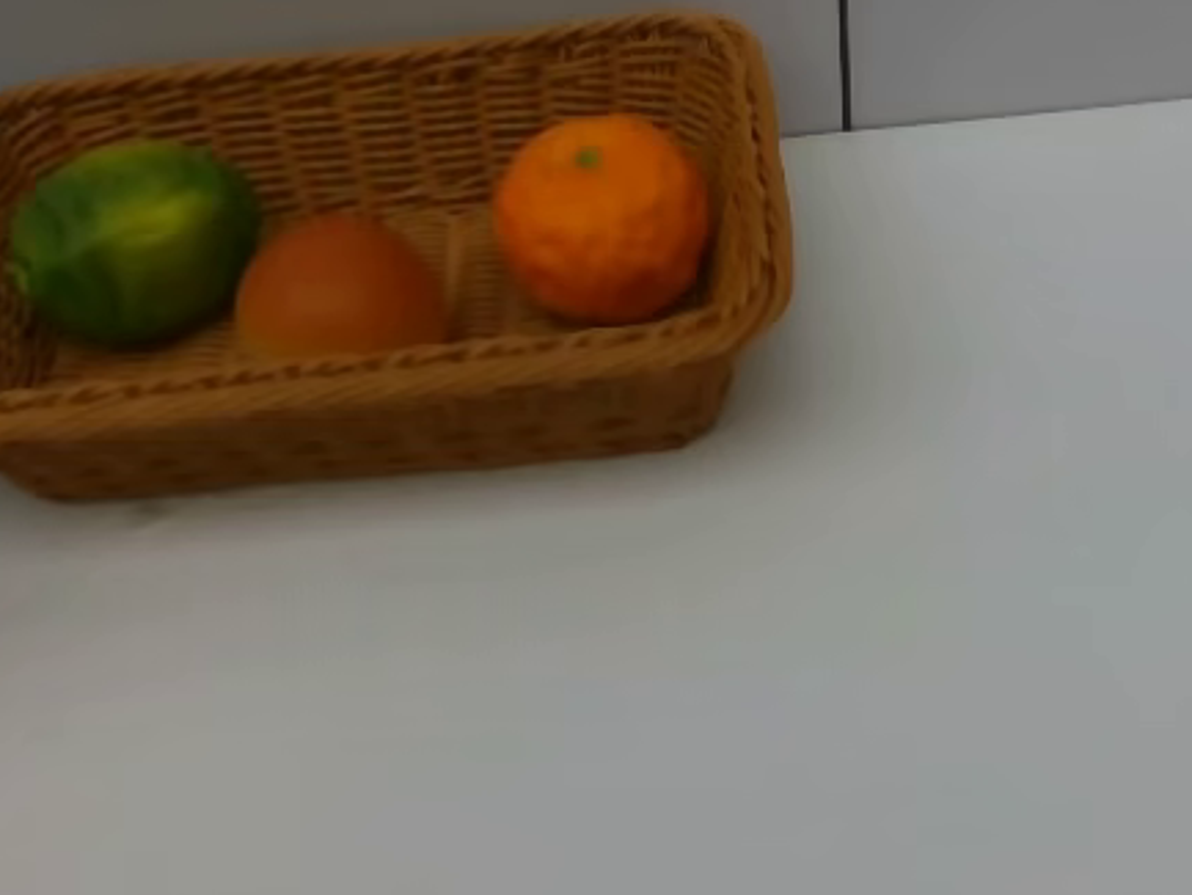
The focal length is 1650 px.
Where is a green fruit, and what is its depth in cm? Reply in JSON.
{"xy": [139, 238], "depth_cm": 57.0}
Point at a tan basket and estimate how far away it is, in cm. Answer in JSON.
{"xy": [400, 136], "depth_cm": 65.8}
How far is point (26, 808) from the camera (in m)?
0.49
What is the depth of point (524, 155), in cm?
59.4
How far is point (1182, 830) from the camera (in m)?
0.45
